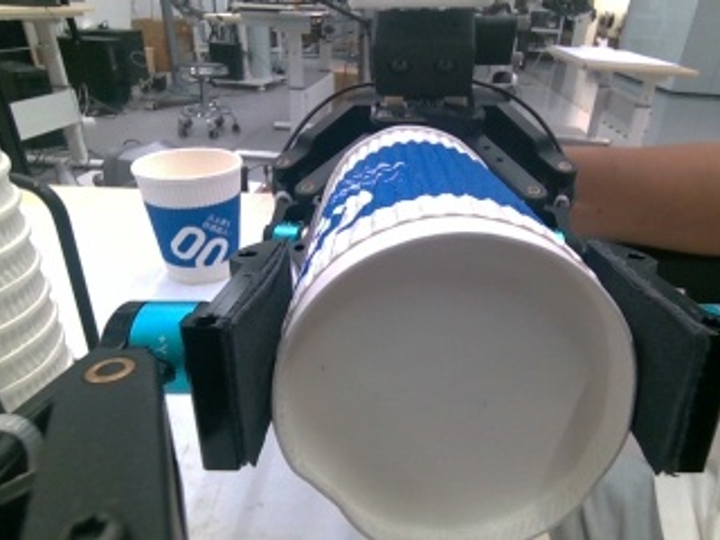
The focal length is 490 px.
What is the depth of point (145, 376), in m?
0.065
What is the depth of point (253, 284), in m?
0.083
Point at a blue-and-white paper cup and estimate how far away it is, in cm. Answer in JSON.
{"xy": [194, 178], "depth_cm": 34.2}
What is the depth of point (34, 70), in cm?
228.5
